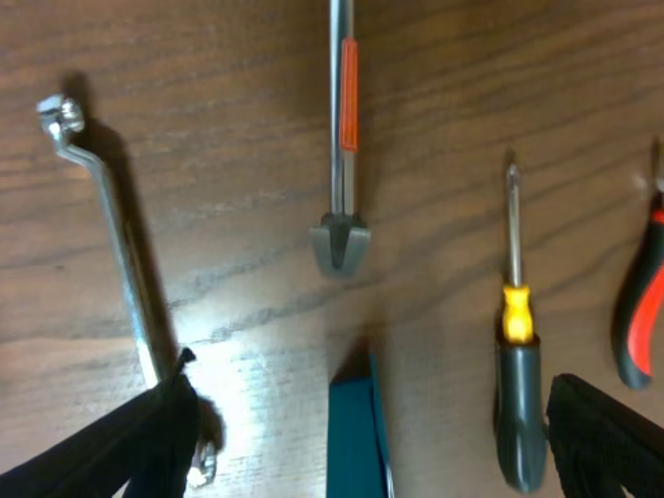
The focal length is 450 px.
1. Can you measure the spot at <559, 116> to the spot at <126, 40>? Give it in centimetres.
About 16.6 centimetres
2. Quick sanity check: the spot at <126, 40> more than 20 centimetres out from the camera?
No
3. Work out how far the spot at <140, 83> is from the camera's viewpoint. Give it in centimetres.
About 16.9 centimetres
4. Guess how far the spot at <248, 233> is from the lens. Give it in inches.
About 7.2 inches
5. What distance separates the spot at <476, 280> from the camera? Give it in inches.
About 7.5 inches
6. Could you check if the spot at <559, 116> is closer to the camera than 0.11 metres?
No
